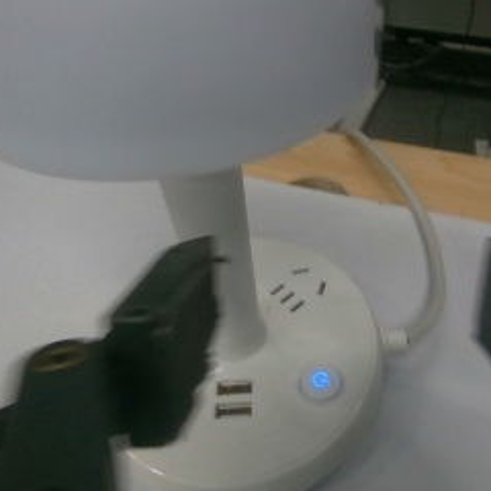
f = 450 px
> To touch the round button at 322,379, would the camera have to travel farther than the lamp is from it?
yes
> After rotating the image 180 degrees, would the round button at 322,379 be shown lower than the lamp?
no
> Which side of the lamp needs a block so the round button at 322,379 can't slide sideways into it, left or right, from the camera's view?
right
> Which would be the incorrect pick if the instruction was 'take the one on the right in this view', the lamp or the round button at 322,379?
the lamp
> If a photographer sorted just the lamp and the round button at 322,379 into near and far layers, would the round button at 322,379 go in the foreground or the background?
the background
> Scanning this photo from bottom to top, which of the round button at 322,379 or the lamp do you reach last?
the lamp
